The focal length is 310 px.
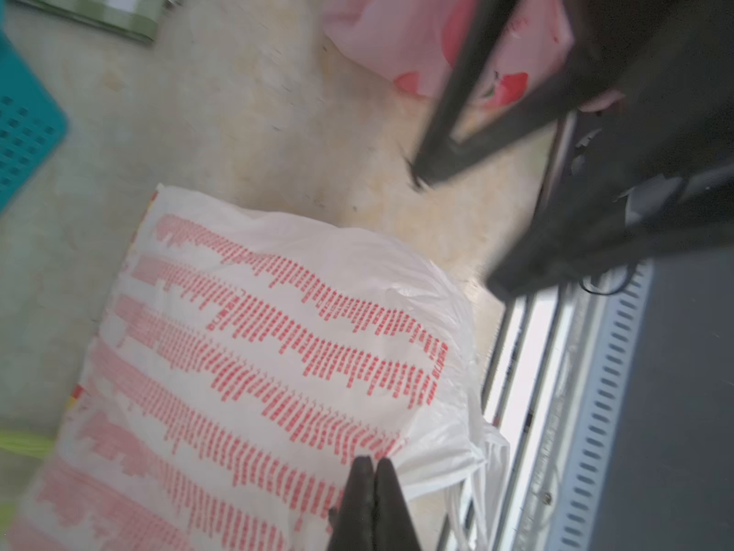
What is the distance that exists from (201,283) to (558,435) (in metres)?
0.33

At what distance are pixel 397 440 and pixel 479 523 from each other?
22.2 cm

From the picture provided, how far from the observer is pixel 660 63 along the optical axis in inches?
1.99

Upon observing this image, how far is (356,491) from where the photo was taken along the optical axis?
7.5 centimetres

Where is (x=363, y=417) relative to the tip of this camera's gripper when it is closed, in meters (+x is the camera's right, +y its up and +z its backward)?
(0.000, 0.004, -0.023)

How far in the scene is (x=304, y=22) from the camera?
1.057 ft

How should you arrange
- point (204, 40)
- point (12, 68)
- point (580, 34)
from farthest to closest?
point (204, 40)
point (12, 68)
point (580, 34)

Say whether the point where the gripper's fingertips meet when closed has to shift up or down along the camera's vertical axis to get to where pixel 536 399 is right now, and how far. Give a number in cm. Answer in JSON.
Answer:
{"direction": "down", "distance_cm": 5.5}

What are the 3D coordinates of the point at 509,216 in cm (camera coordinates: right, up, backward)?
(14.4, 5.5, -31.6)

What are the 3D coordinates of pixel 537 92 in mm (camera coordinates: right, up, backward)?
(60, 60, -112)

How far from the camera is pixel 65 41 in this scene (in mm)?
290

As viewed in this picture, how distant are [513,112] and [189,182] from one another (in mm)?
276

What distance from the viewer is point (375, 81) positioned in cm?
32.1

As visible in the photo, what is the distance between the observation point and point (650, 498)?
286mm

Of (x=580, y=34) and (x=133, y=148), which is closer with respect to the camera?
(x=580, y=34)

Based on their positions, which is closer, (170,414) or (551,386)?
(170,414)

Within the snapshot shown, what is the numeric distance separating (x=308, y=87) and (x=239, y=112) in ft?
0.23

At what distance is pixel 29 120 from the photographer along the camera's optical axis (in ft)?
0.79

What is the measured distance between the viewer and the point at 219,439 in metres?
0.12

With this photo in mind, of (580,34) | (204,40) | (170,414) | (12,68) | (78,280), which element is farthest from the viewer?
(204,40)

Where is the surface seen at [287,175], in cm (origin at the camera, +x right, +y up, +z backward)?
(-7.6, 8.8, -29.6)

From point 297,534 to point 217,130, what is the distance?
1.011 ft

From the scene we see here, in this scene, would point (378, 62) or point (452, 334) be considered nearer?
point (452, 334)

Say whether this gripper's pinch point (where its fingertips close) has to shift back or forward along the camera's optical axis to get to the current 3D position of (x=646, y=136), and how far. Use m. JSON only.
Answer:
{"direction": "back", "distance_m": 0.041}

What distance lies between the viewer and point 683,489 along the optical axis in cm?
29.1

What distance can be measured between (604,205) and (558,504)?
0.33 meters

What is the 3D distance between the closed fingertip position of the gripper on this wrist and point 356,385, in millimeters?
32
